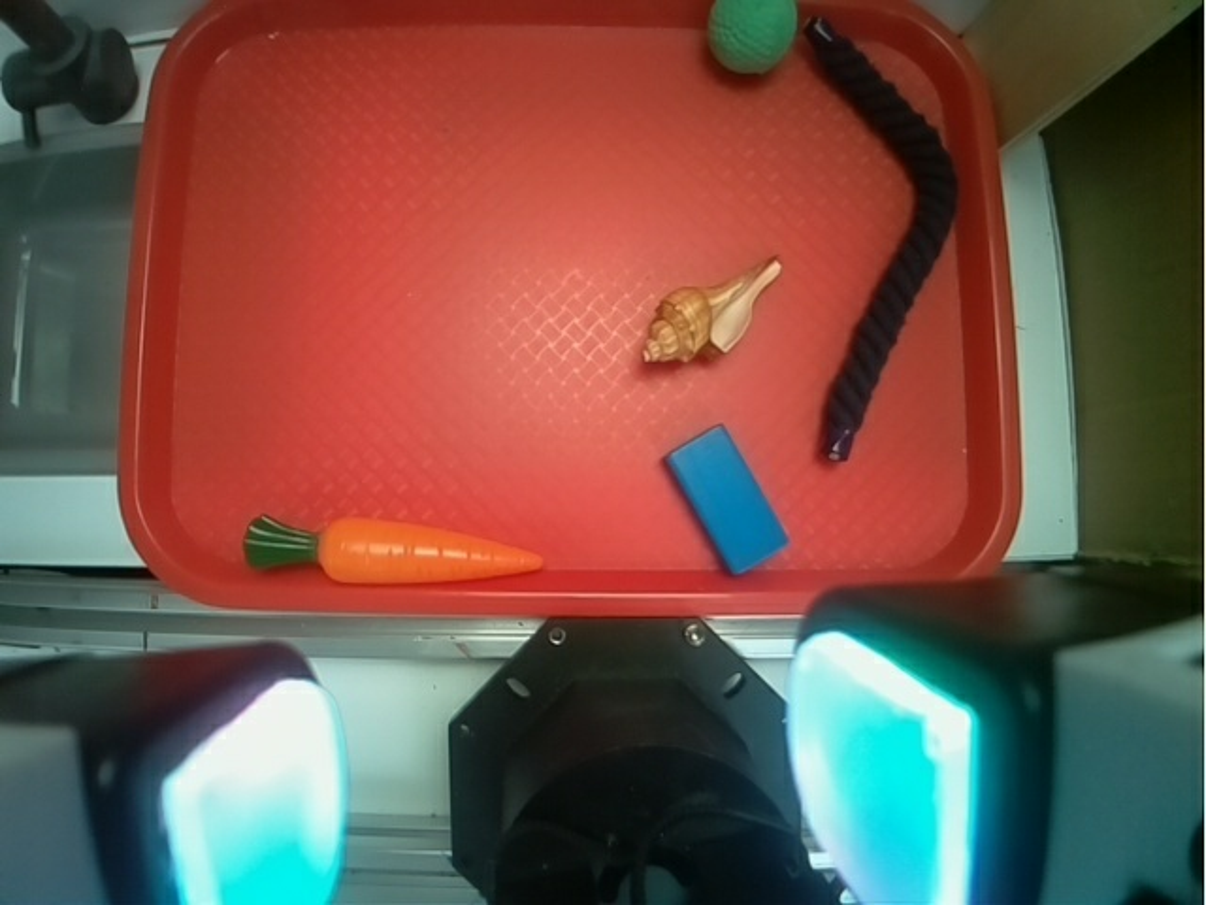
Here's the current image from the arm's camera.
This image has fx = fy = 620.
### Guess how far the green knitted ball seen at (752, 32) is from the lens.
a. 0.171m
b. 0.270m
b.

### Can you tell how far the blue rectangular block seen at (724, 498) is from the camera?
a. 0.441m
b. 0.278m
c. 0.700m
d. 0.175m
b.

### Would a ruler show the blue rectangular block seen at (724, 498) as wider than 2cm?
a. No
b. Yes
b.

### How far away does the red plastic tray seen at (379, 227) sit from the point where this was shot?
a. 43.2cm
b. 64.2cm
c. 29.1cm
c.

